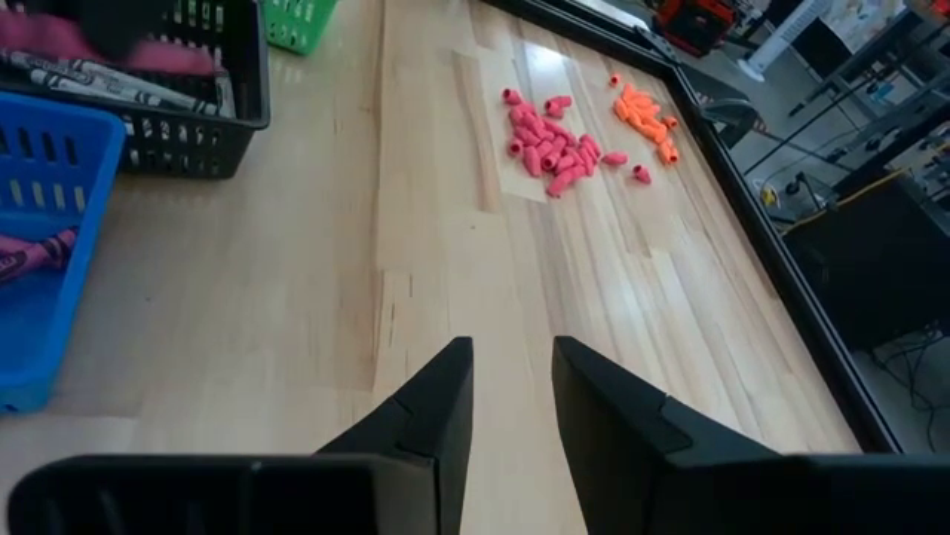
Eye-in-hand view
How far forward of the tool tip is the slotted blue plastic tray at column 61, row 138, along the tool axis in centimetres?
9.8 cm or so.

To center the gripper on the slotted blue plastic tray, go left or right?
Confirmed: left.

on the wrist cam picture how far up or down is the slotted blue plastic tray from where the fingers aim
Report lengths in centimetres.
3.8 cm up relative to the gripper axis.

